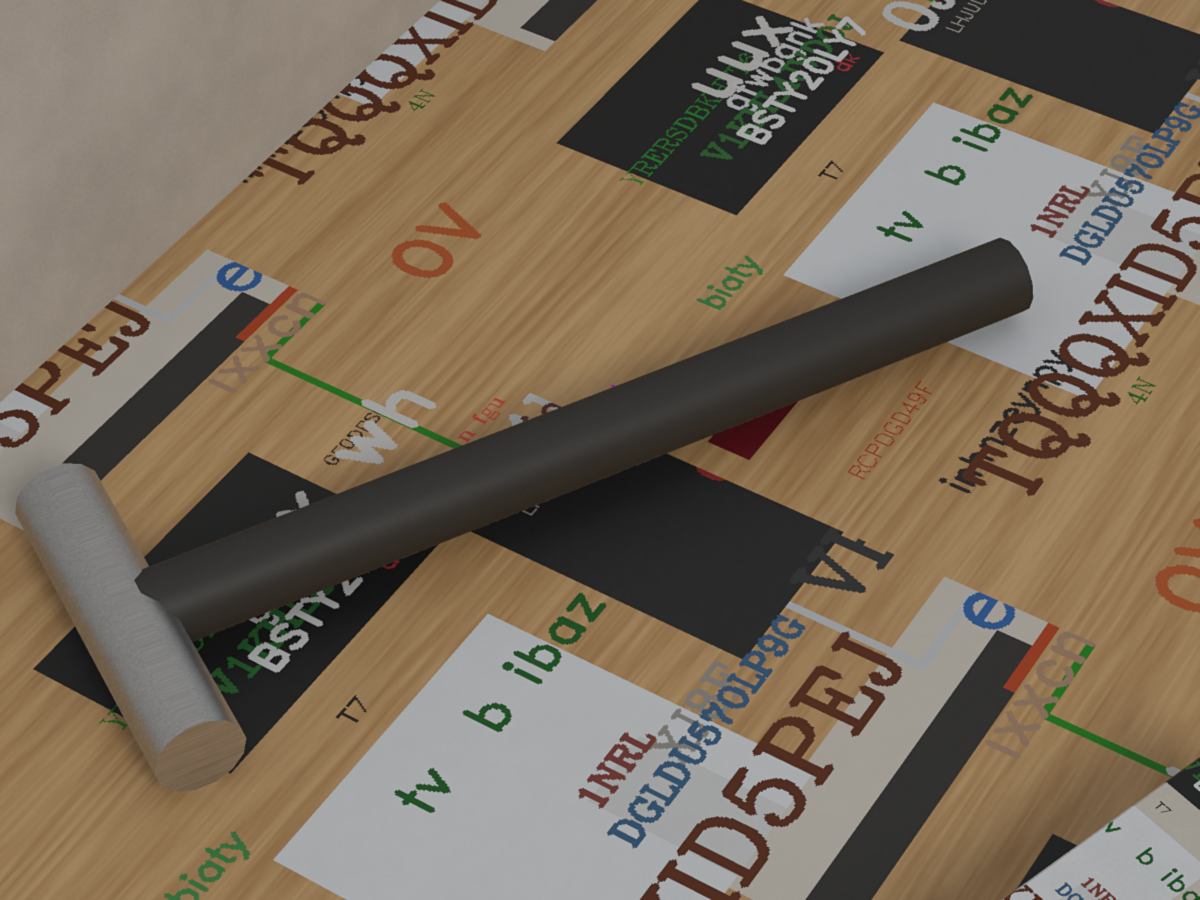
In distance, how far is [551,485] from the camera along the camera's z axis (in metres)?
0.858

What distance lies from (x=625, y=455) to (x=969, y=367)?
120mm

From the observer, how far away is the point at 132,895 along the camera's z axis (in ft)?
2.547

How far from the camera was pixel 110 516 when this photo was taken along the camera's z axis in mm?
840

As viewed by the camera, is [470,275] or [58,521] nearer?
[58,521]

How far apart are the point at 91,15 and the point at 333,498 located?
0.542ft

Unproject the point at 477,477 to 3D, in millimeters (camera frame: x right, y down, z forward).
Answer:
(-36, 8, 848)

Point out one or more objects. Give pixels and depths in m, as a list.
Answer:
- hammer (451, 496): 0.845 m

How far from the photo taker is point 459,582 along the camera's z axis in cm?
85.2

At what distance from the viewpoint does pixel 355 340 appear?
3.031 feet

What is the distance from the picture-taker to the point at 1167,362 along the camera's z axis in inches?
35.83

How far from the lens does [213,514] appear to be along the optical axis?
0.873 metres

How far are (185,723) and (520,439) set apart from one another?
13.8 cm

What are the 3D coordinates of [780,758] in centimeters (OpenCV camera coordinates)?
(5.0, 8.5, 80.4)

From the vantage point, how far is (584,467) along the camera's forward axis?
861 mm

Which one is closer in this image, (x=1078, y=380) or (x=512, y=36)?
(x=1078, y=380)

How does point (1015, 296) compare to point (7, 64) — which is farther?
point (1015, 296)

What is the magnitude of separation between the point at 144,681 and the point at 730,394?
0.199 m
